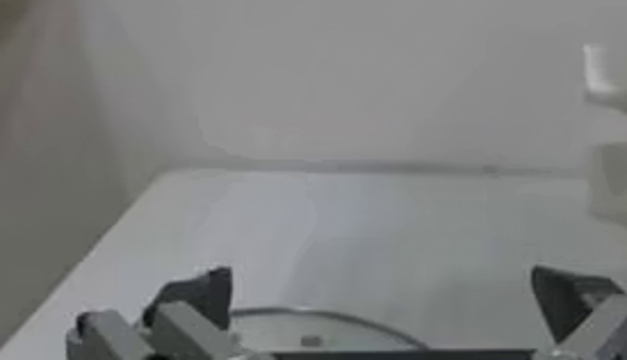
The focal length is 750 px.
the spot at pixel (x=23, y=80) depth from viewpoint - 29.8 inches
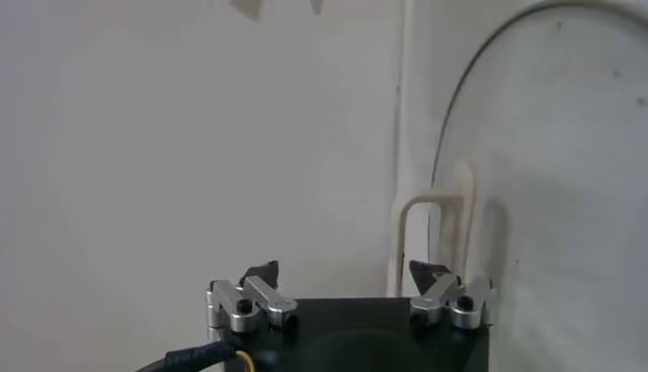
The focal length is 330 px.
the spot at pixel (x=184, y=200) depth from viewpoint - 24.5 inches
